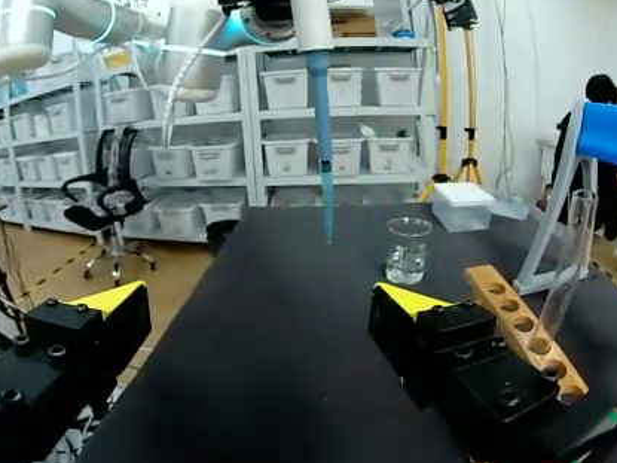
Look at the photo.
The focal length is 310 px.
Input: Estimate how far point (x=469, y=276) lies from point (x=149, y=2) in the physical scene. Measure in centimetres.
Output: 292.9 cm
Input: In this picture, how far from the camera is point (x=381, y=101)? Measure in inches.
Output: 68.5 in
